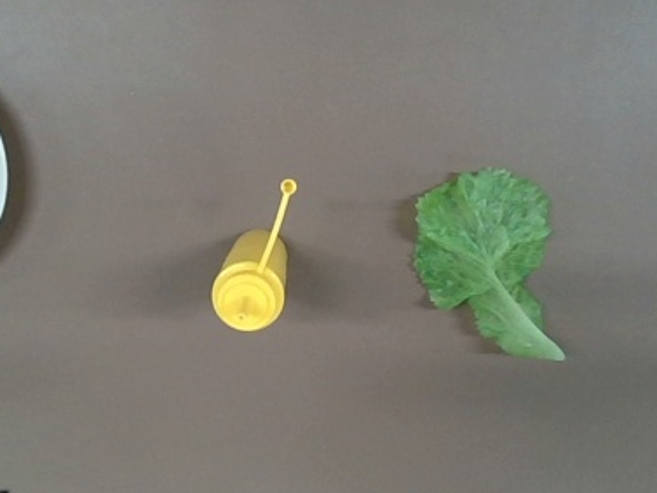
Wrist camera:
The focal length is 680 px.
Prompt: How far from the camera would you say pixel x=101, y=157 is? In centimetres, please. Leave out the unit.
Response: 55.2

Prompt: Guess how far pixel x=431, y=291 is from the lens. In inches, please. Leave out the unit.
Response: 23.0

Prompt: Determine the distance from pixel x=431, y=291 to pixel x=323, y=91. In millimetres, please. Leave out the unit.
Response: 190

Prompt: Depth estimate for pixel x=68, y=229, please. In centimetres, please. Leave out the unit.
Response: 56.2

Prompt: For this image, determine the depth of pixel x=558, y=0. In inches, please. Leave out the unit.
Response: 21.7

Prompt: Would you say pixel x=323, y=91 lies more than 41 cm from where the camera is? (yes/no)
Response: Yes

